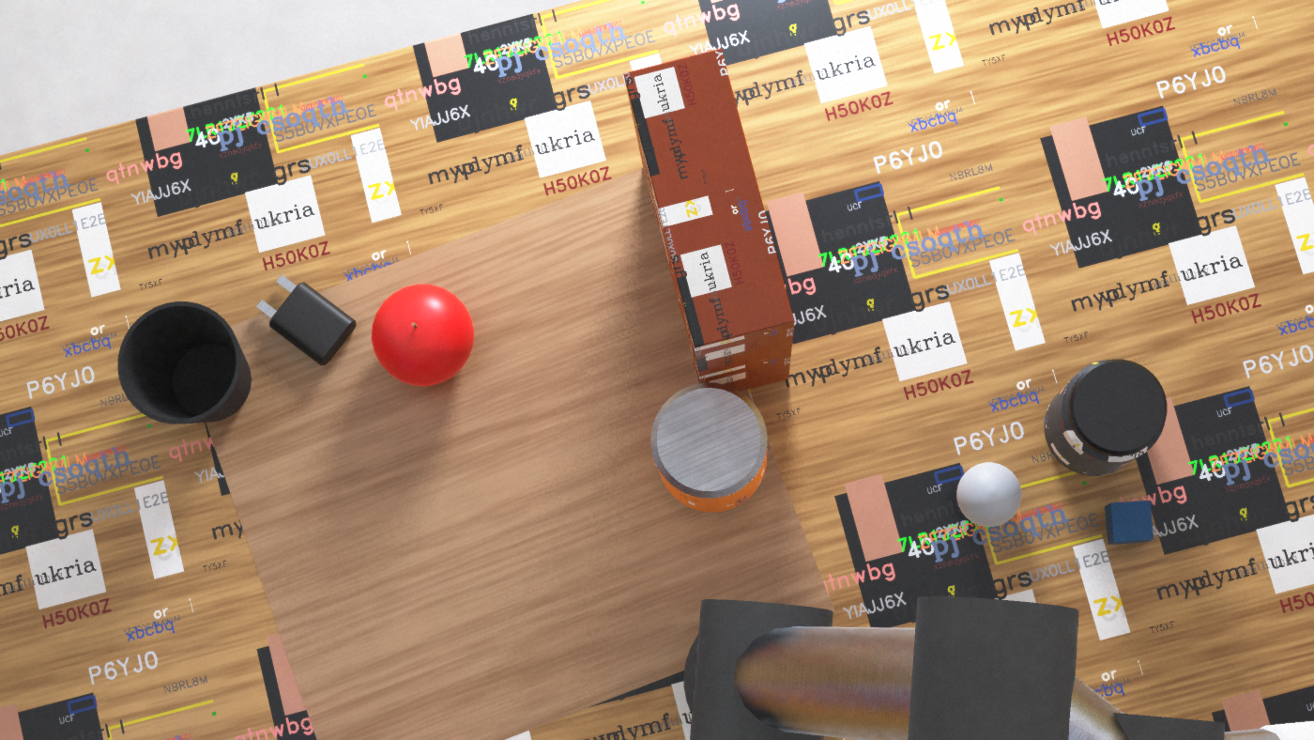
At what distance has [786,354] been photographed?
138.7cm

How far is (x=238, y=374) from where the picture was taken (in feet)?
4.69

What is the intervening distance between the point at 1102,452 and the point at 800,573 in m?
0.23

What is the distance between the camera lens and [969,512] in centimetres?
144.7

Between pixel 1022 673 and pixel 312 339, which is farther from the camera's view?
pixel 312 339

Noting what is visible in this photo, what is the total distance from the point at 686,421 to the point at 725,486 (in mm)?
48

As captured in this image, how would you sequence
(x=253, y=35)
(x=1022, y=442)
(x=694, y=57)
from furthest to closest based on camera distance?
(x=253, y=35) → (x=1022, y=442) → (x=694, y=57)

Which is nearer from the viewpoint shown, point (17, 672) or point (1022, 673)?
point (1022, 673)

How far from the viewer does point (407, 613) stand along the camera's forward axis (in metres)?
1.48

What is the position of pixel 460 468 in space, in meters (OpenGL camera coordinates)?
(-0.135, -0.067, -1.498)

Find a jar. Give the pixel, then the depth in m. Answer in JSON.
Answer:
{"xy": [1106, 417], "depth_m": 1.370}

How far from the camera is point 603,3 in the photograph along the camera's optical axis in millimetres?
1544

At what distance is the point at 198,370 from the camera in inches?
59.53

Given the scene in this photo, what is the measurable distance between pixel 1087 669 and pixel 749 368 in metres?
0.31

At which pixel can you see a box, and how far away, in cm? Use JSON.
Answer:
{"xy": [711, 221], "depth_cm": 128.4}

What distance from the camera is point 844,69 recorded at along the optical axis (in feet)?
5.01

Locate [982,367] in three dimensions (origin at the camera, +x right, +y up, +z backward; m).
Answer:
(0.222, 0.002, -1.492)

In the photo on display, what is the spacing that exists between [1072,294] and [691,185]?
1.121 feet

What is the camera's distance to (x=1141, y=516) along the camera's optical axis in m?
1.45
